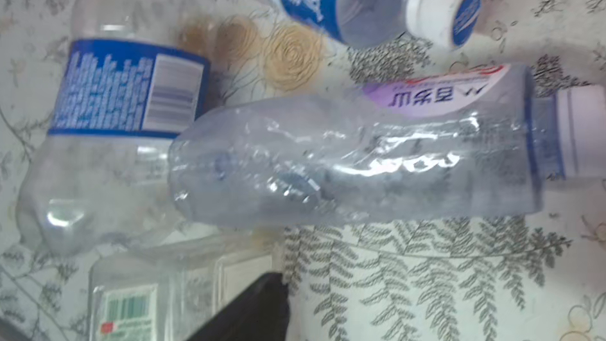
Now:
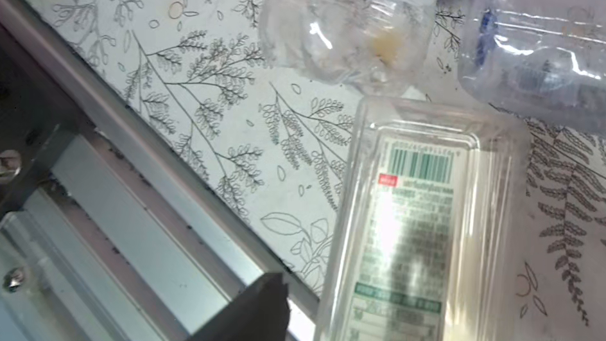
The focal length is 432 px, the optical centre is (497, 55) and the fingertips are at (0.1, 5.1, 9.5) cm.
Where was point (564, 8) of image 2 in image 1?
[221, 142]
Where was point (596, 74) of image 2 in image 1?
[253, 186]
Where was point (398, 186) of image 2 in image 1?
[114, 330]
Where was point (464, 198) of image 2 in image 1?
[161, 323]
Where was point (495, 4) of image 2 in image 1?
[181, 151]
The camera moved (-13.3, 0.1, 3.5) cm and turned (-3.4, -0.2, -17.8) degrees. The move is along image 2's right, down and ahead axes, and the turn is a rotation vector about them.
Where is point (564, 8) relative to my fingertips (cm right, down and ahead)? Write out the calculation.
In image 1: (221, 142)
Lens distortion: small
Corrected for the turn = (221, 142) rotated by (3.4, 0.2, 17.8) degrees = (215, 29)
Shift in x = 215 − 564 = -349 px
Pixels from centre = 215 − 497 = -282 px
Depth = (focal length × move right − pixels from centre × move ahead) ÷ shift = (432 × (-13.3) − (-282) × 3.5) ÷ (-349) = (-5745.6 − (-987)) ÷ (-349) = -4758.6 ÷ (-349) = 13.6 cm
Right of the camera = (x − centre x) × depth ÷ focal length = (564 − 497) × 13.6 ÷ 432 = 2.1 cm
Down from the camera = (y − centre y) × depth ÷ focal length = (8 − 55) × 13.6 ÷ 432 = -1.5 cm
Offset = (right, down, depth) − fingertips = (2.1, -1.5, 13.6) − (0.1, 5.1, 9.5) = (2.0, -6.6, 4.1) cm
Is that point where the fingertips would close? no
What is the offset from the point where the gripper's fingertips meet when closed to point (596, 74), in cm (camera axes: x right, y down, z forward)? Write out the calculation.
In image 1: (253, 186)
Lens distortion: small
Corrected for the turn = (253, 186) rotated by (3.4, 0.2, 17.8) degrees = (233, 80)
Shift in x = 233 − 596 = -363 px
Pixels from centre = 233 − 497 = -264 px
Depth = (focal length × move right − pixels from centre × move ahead) ÷ shift = (432 × (-13.3) − (-264) × 3.5) ÷ (-363) = (-5745.6 − (-924)) ÷ (-363) = -4821.6 ÷ (-363) = 13.3 cm
Right of the camera = (x − centre x) × depth ÷ focal length = (596 − 497) × 13.3 ÷ 432 = 3.0 cm
Down from the camera = (y − centre y) × depth ÷ focal length = (74 − 55) × 13.3 ÷ 432 = 0.6 cm
Offset = (right, down, depth) − fingertips = (3.0, 0.6, 13.3) − (0.1, 5.1, 9.5) = (2.9, -4.5, 3.8) cm
Is that point where the fingertips would close? no
